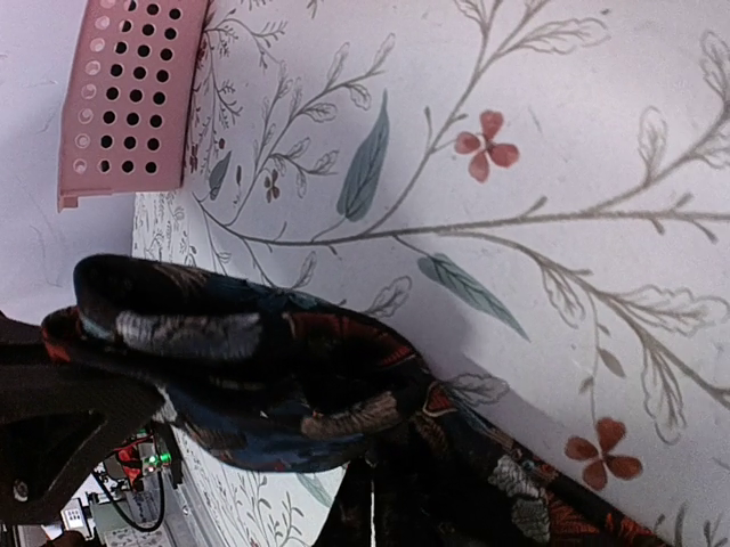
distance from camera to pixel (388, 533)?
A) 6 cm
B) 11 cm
A
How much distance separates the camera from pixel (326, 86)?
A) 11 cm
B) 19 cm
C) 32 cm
A
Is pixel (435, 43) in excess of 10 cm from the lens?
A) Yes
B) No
B
